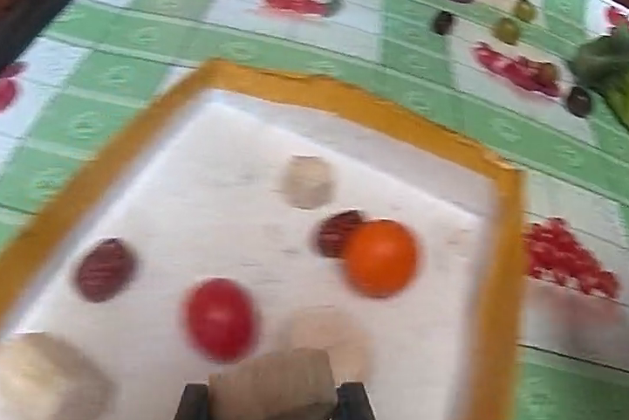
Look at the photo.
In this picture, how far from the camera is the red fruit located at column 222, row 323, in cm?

The depth is 20.2 cm.

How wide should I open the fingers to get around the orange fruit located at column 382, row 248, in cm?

3.4 cm

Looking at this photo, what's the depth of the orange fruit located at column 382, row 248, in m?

0.227 m or so.

